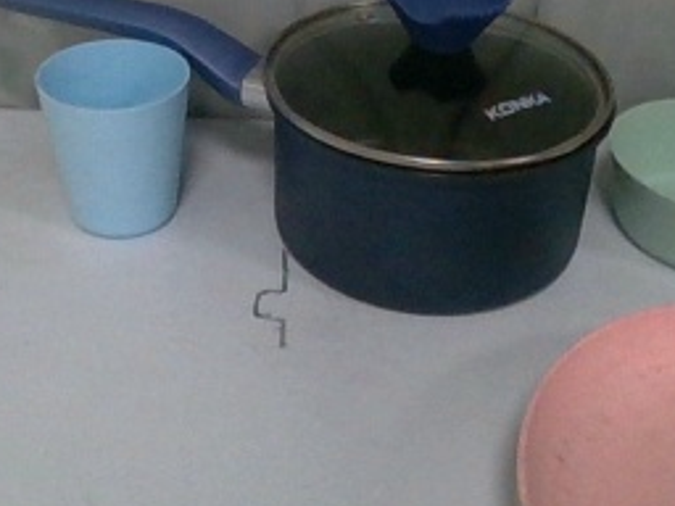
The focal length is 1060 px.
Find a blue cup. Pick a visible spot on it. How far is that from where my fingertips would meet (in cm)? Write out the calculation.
Where the fingertips would meet: pixel (374, 358), depth ≈ 10.2 cm
Blue cup: pixel (127, 175), depth ≈ 52.5 cm
Forward = object depth − fingertip depth = 52.5 − 10.2 = 42.3 cm
Right of the fingertips ≈ -8.6 cm
Down from the fingertips ≈ -0.2 cm
Distance = √(forward² + right² + down²) = √(42.3² + (-8.6)² + (-0.2)²) = 43.2 cm
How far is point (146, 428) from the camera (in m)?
0.442
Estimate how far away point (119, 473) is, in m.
0.421
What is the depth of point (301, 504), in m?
0.406
